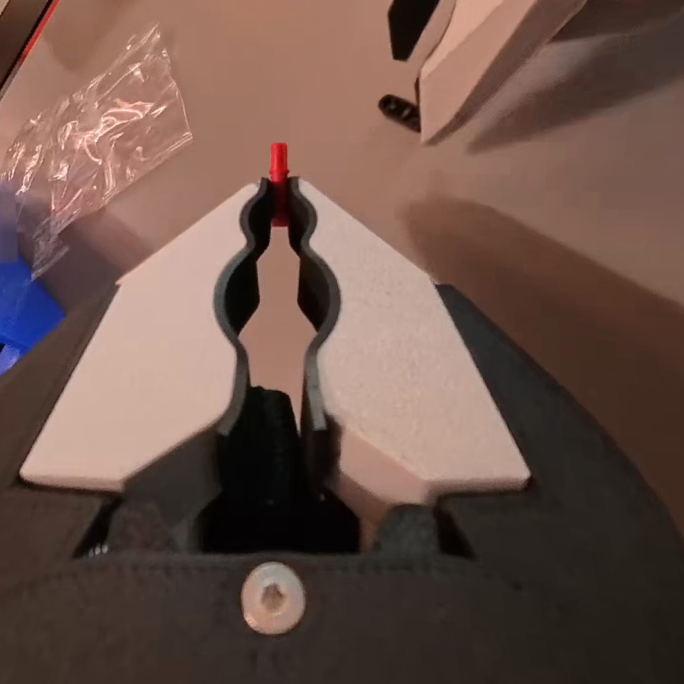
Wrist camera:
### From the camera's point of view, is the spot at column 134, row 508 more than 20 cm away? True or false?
false

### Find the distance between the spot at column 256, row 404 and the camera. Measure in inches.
7.8 in

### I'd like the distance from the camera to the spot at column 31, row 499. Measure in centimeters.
6.2 cm

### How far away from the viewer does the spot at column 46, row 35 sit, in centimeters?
35.1 cm

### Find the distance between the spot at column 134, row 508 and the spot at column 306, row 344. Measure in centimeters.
13.0 cm

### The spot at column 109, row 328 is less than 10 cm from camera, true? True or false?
true

